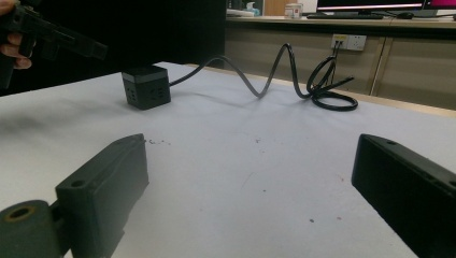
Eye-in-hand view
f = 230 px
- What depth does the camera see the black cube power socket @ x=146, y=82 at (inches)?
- 14.2 in
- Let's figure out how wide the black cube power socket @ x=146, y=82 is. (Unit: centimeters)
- 7.2 cm
